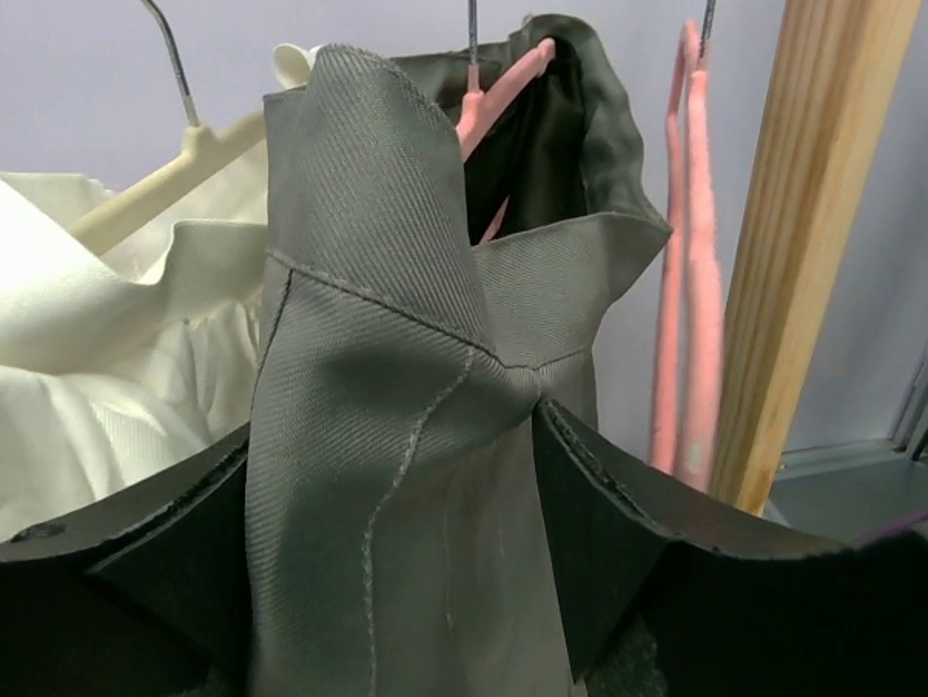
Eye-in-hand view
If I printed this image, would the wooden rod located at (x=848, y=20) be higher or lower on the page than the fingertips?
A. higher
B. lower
A.
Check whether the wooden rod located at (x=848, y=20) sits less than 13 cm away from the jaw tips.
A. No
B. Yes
A.
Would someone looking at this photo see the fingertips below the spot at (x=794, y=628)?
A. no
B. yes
A.
